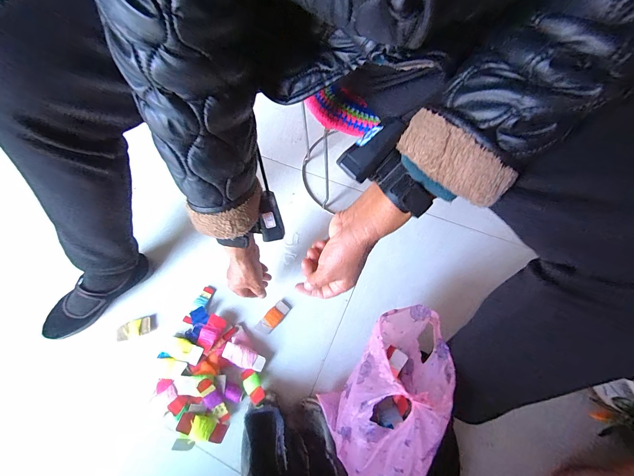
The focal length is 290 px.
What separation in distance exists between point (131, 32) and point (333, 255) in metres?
0.238

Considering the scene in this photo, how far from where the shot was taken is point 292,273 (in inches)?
24.38

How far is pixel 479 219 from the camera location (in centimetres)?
62.2

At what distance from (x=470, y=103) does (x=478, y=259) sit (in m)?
0.453

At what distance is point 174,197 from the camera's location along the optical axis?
744mm

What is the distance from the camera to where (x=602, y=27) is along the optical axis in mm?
167

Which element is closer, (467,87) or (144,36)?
(144,36)

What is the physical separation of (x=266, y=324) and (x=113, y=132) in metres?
0.399

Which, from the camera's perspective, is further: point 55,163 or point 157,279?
point 157,279

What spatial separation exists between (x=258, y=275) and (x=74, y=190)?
0.976 feet

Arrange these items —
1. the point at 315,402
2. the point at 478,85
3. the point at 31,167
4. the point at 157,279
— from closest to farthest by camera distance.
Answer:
the point at 478,85 → the point at 31,167 → the point at 315,402 → the point at 157,279

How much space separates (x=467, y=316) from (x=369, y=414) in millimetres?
331

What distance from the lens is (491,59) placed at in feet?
0.719

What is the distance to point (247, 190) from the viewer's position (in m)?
0.344

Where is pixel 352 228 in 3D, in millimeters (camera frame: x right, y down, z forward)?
(36, -10, 295)

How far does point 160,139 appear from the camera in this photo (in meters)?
0.261

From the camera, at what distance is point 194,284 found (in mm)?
615

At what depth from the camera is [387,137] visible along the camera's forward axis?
0.892 feet

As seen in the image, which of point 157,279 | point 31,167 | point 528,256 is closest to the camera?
point 31,167

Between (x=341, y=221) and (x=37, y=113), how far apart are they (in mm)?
330

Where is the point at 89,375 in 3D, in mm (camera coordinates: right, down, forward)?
(-509, 308, 642)

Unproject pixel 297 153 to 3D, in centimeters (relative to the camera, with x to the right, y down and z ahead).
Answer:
(-5.2, -22.3, 76.0)

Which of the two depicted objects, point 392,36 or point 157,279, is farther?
point 157,279
